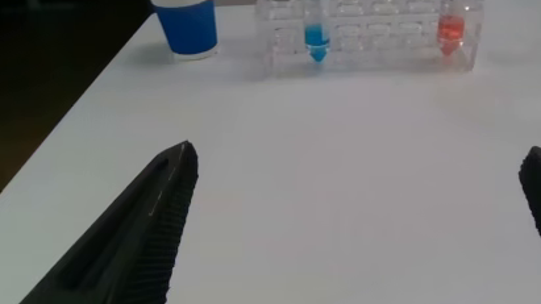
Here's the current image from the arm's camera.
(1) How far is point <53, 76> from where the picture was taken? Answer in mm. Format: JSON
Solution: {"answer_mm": 2376}
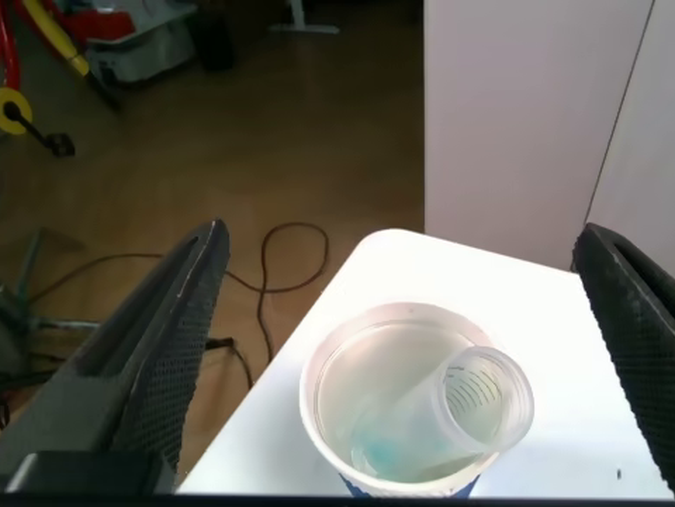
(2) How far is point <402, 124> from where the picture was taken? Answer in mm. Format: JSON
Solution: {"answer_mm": 1985}
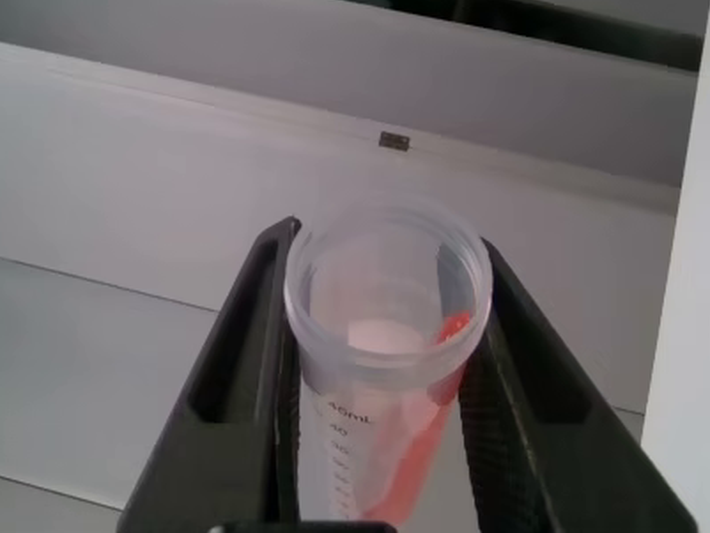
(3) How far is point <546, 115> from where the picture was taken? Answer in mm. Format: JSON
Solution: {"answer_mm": 1026}
